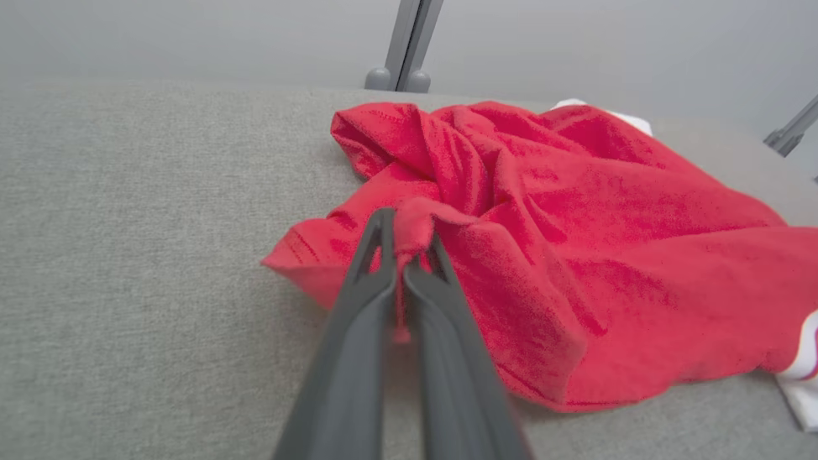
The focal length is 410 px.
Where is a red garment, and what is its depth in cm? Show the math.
Location: (643, 283)
Endpoints: (348, 157), (794, 358)
Size in pixels = √((794 − 348)² + (358 − 157)²) = 489 px
True size ≈ 27.6 cm
Depth = focal length × true size ÷ size in pixels = 410 × 27.6 ÷ 489 = 23.1 cm
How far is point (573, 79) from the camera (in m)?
0.751
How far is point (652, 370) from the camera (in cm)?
19.5
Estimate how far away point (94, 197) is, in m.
0.205
